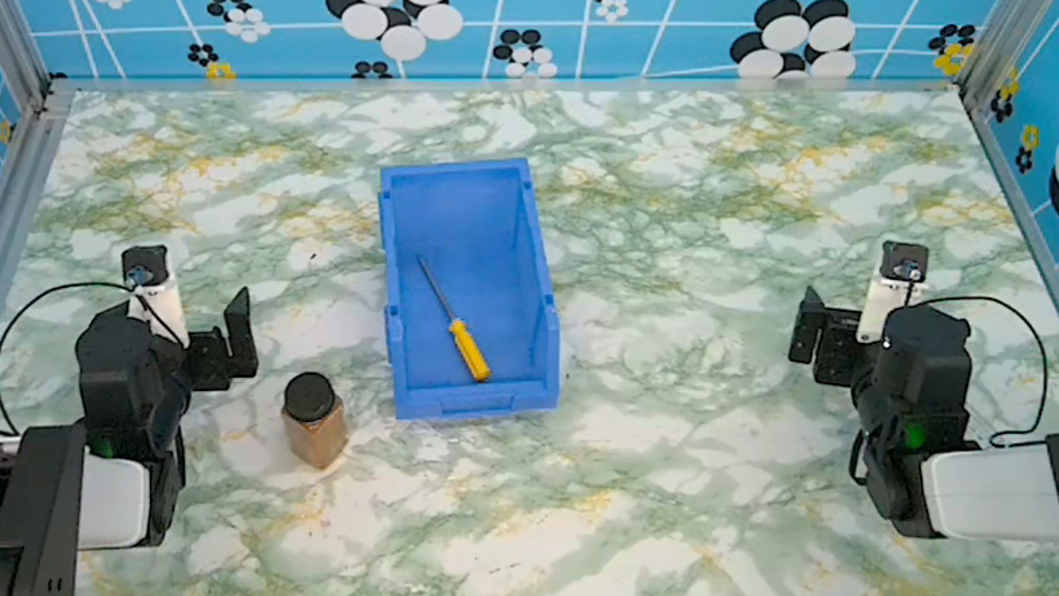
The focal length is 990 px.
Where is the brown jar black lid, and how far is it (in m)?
(315, 414), 0.847 m
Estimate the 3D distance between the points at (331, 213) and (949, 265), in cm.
67.2
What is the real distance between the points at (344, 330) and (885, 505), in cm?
52.8
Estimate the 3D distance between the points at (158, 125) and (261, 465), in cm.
46.5
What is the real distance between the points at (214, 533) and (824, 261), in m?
0.680
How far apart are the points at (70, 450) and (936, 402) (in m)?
0.598
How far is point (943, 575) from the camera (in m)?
0.853
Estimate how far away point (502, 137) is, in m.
1.176
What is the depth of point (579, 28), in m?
1.210
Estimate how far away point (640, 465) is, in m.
0.917
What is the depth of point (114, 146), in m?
1.168
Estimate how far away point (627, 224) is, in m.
1.094
